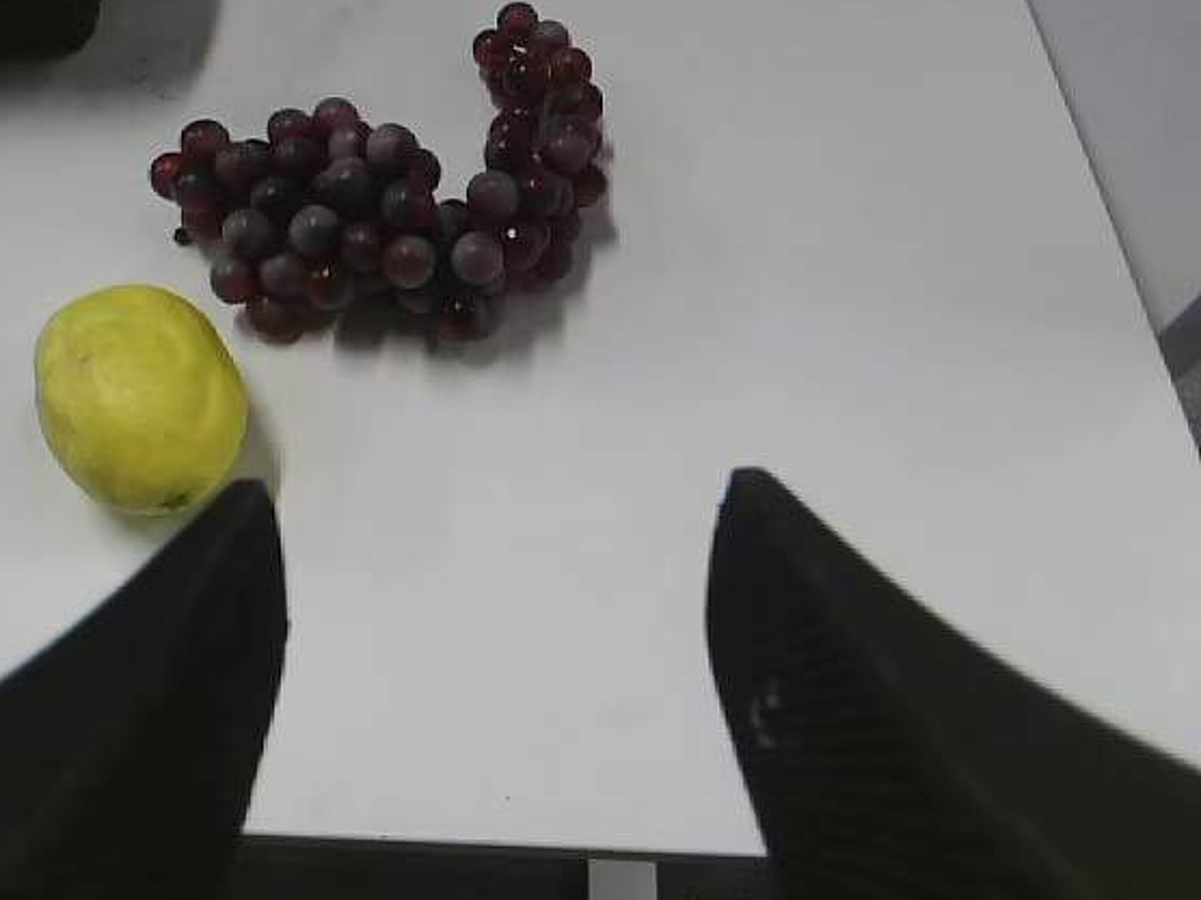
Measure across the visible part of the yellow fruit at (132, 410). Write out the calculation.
Real span ~ 6.0 cm
Edges: (54, 458), (227, 352)
Apparent span = sqrt((227 - 54)**2 + (458 - 352)**2) = 203 px
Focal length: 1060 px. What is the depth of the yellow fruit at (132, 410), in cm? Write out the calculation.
Depth = focal length * real span / apparent span = 1060 * 6.0 / 203 = 31.3 cm
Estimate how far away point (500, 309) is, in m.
0.392
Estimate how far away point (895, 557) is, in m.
0.349
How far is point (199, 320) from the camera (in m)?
0.352
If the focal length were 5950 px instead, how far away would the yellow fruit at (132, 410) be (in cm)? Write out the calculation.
Depth = focal length * real span / apparent span = 5950 * 6.0 / 203 = 175.9 cm
